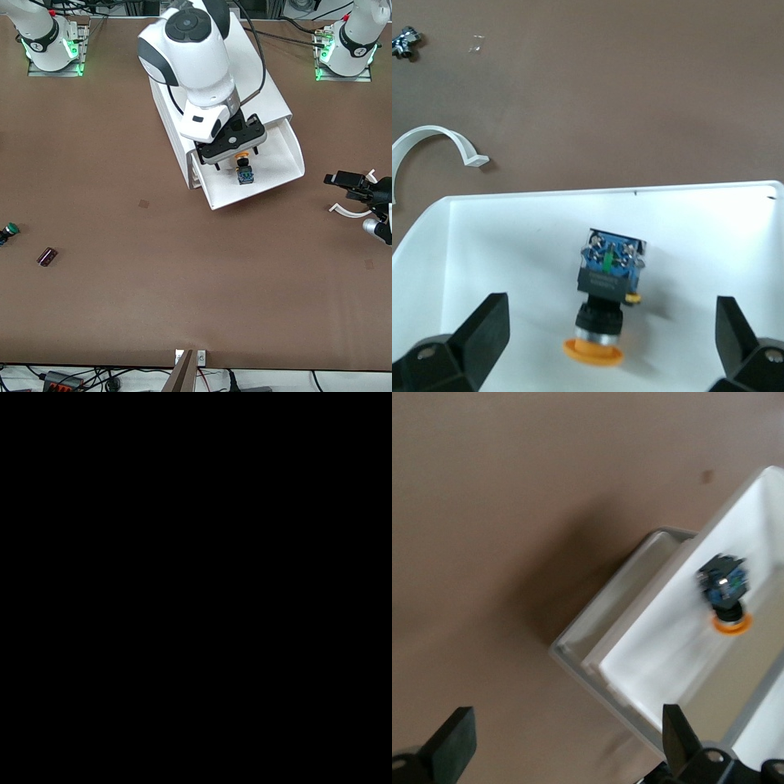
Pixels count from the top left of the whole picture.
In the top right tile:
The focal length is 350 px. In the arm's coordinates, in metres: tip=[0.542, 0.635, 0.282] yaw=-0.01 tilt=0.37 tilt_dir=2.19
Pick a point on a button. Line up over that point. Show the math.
Button: pixel (609, 272)
Spot straight below the gripper: (647, 283)
Error right in the image ≈ -0.018 m
Error up in the image ≈ 0.009 m
Image right, in the arm's axes = (cos(yaw), sin(yaw)) = (cos(-0.01), sin(-0.01)) = (1.000, -0.010)
Image up, in the arm's axes = (-sin(yaw), cos(yaw)) = (0.010, 1.000)
Move = error right · image right + error up · image up = -0.018 · (1.000, -0.010) + 0.009 · (0.010, 1.000) = (-0.018, 0.009) m
Target = tip + move = (0.542, 0.635) + (-0.018, 0.009) = (0.524, 0.644) m
Distance to move = √((-0.018)² + 0.009²) = 0.02012 m
Lined up already (within 0.02 m)? 0.02012 ≥ 0.02, so no
